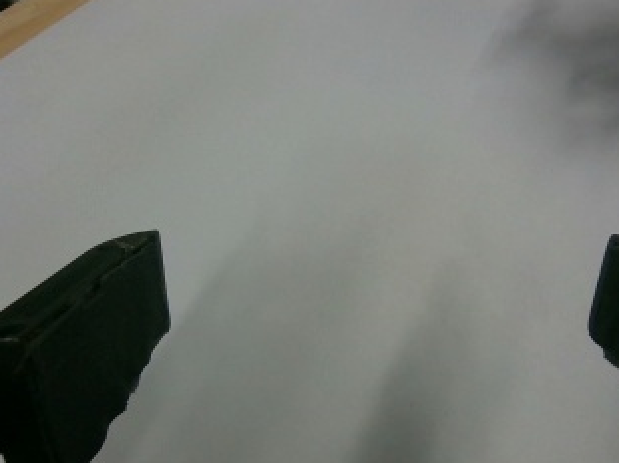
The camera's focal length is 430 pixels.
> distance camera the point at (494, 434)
15.8 cm.
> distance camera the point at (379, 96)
26.5 cm.
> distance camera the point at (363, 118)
25.5 cm.
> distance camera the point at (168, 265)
21.1 cm.
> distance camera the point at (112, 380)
7.3 cm.
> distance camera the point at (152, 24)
32.8 cm.
